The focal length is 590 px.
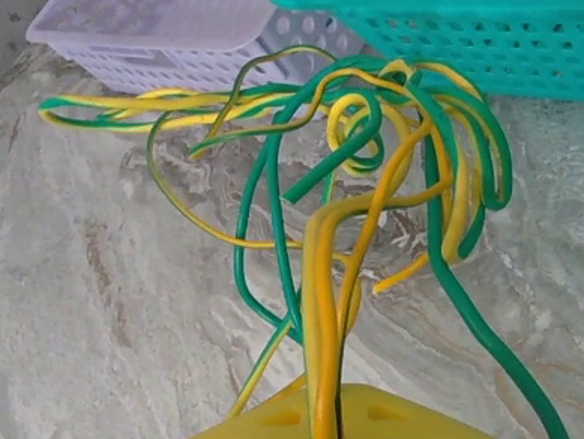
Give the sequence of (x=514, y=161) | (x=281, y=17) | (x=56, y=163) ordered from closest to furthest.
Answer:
(x=514, y=161)
(x=281, y=17)
(x=56, y=163)

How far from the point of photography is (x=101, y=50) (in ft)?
1.285

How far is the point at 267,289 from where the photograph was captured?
315mm

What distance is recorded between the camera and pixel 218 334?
31.8cm

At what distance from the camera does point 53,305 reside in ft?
1.324

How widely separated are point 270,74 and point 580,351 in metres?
0.205

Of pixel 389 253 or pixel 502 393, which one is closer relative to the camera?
pixel 502 393

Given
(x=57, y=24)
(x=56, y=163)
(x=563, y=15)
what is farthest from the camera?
(x=56, y=163)

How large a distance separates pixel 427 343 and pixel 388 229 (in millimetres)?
65

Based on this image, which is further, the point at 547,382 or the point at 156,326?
the point at 156,326

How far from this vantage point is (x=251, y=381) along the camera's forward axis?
288 millimetres

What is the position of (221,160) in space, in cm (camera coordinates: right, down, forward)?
(-4.6, -3.9, 38.9)

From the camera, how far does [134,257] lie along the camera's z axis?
1.264 ft

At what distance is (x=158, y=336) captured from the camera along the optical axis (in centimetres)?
34.0

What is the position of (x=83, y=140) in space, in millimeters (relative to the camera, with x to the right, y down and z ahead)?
(-172, -66, 494)

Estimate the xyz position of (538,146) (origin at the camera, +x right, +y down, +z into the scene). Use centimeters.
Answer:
(11.8, -3.5, 27.2)

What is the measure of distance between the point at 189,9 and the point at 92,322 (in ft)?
0.920

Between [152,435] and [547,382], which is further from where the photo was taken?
[152,435]

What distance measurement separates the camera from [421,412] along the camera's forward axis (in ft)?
0.268

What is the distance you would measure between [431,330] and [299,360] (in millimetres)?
67

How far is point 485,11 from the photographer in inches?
7.46

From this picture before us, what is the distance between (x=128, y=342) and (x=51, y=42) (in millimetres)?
228

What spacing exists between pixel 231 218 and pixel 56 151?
0.755 ft
